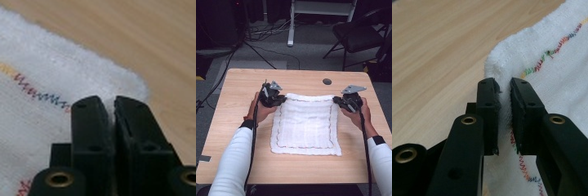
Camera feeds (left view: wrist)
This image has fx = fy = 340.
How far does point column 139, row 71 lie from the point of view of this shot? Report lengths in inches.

Depth: 9.6 in.

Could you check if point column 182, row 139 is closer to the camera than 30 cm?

Yes

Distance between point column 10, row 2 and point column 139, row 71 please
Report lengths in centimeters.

Just about 11.5 cm.

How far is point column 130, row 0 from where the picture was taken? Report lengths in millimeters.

Around 288 mm.

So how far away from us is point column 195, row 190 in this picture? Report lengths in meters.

I'd estimate 0.065 m.

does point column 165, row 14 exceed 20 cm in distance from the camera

Yes

